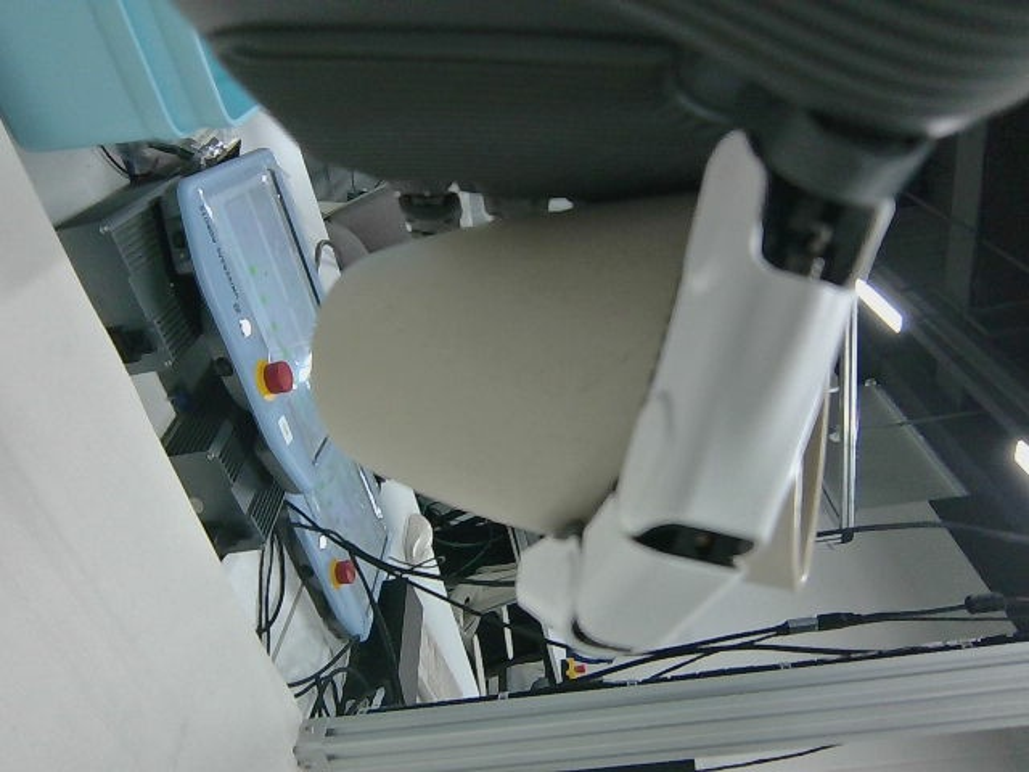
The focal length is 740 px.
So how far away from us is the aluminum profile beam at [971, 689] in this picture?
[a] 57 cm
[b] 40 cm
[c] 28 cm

a

